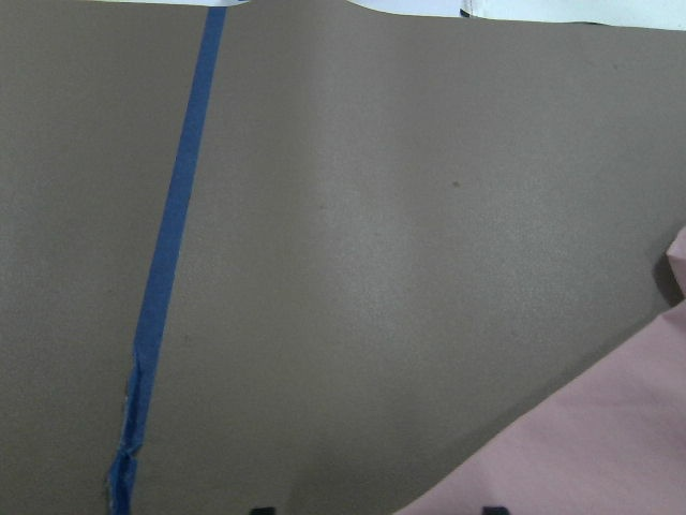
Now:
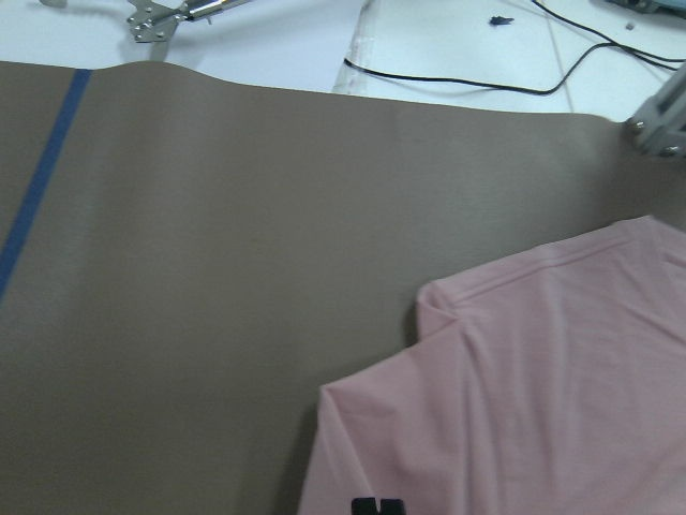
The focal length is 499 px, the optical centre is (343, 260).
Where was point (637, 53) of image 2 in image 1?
out of view
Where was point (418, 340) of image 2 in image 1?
[682, 297]
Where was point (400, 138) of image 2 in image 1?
[593, 65]
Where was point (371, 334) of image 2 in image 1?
[622, 290]
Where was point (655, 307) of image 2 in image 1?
out of view
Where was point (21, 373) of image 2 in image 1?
[212, 352]
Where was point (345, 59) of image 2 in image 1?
[459, 7]
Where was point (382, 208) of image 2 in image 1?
[594, 143]
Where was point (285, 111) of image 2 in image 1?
[453, 40]
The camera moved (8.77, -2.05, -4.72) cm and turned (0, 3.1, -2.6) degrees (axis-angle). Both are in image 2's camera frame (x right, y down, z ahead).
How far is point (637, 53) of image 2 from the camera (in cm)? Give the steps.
Match in image 1: out of view, so can't triangulate
Depth by eye: about 56.6 cm
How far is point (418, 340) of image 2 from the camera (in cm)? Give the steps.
Match in image 1: (682, 297)
Lens distortion: small
Without the rotation = (682, 297) rotated by (0, -3.1, 2.6) degrees = (642, 310)
Disparity in x = 642 - 418 = 224 px
Pixels from centre = 642 - 343 = 299 px
Depth = (focal length * move right - pixels from centre * move ahead) / disparity = (499 * 8.77 - 299 * (-4.72)) / 224 = (4376.23 - (-1411.28)) / 224 = 5787.51 / 224 = 25.8 cm
